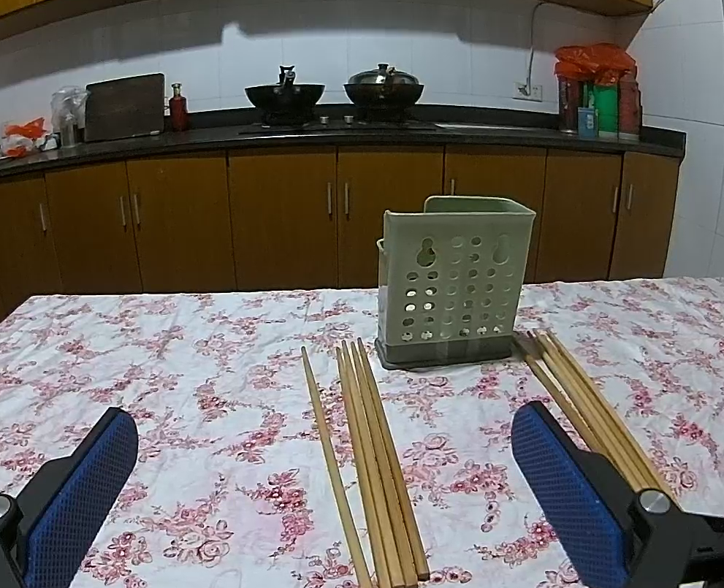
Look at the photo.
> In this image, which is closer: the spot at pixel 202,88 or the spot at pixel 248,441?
the spot at pixel 248,441
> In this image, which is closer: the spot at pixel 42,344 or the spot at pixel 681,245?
the spot at pixel 42,344
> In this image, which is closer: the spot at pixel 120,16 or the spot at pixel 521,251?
the spot at pixel 521,251
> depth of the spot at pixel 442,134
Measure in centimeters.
152 centimeters
